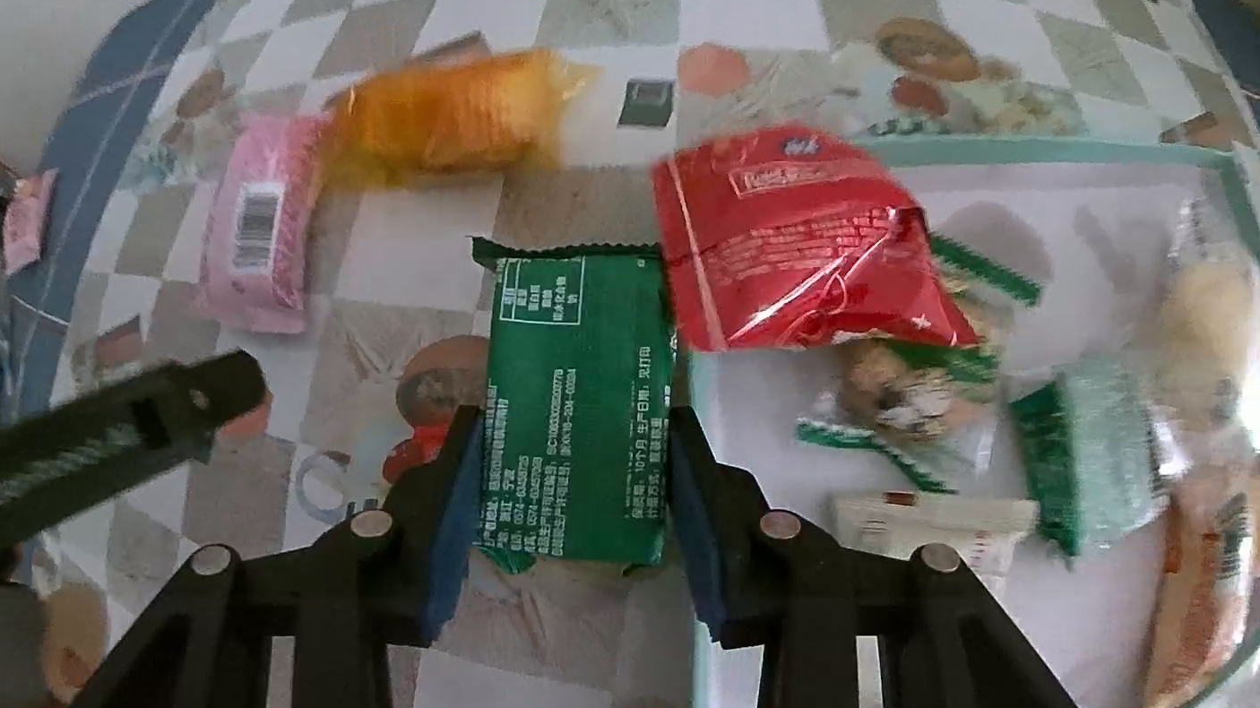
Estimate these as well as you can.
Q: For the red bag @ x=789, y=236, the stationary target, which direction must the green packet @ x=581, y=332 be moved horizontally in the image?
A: right
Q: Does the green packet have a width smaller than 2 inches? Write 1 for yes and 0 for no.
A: 1
